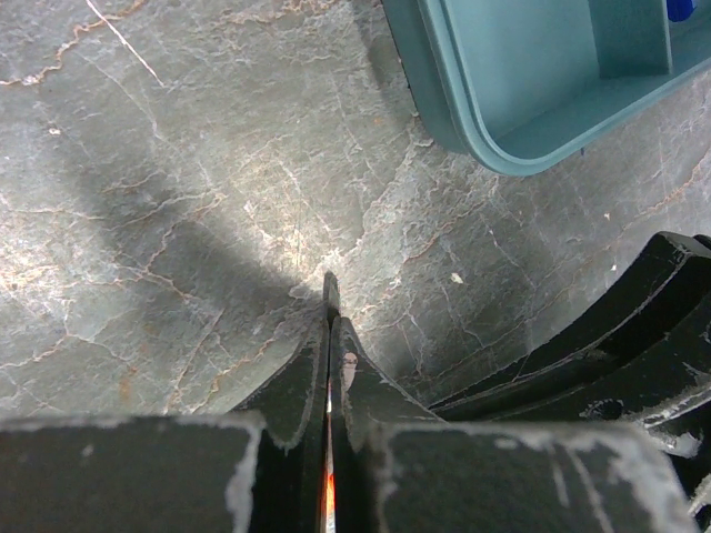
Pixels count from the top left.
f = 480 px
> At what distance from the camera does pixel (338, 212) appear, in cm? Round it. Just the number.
14
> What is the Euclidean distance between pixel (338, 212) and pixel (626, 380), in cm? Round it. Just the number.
9
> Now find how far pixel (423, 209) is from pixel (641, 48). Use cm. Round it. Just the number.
9
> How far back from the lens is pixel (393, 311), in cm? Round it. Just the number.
16
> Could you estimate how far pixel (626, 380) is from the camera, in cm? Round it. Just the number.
12
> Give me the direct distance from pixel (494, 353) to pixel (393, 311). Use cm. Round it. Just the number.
5
